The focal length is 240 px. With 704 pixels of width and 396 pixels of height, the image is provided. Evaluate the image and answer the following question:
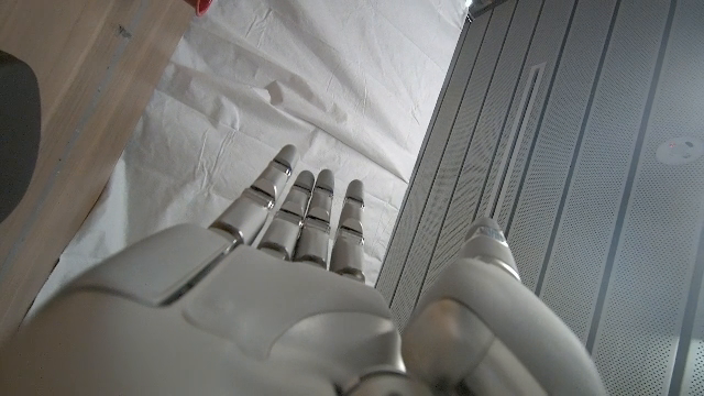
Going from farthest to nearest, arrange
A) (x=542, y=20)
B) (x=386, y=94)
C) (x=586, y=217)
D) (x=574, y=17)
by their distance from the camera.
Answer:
(x=542, y=20) → (x=574, y=17) → (x=586, y=217) → (x=386, y=94)

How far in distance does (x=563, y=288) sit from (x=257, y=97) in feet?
4.616

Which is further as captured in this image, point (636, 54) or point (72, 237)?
point (636, 54)

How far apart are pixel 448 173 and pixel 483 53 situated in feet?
3.174

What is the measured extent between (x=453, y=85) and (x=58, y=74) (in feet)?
7.615

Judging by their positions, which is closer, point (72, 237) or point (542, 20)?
point (72, 237)

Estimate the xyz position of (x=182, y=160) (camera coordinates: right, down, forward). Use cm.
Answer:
(-43.2, -10.6, 63.8)

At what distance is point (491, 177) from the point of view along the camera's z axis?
1.514m

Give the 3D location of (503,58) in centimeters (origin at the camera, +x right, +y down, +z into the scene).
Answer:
(112.5, -96.8, 176.0)

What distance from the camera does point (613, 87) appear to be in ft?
3.895

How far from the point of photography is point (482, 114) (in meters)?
1.731

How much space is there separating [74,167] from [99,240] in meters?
0.249

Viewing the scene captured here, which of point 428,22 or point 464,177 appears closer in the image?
point 428,22

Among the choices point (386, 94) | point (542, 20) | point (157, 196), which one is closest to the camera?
point (157, 196)

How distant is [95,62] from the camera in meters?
0.324

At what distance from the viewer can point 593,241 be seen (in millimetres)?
1044

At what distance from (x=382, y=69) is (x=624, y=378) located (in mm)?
1335

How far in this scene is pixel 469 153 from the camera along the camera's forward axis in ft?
5.583

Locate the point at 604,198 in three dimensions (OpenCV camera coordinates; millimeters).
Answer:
(1126, -22, 1068)

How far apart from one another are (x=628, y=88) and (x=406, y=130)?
110.0 cm

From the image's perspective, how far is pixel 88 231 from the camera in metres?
0.544

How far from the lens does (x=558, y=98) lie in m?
1.366

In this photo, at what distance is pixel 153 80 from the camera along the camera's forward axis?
1.842ft
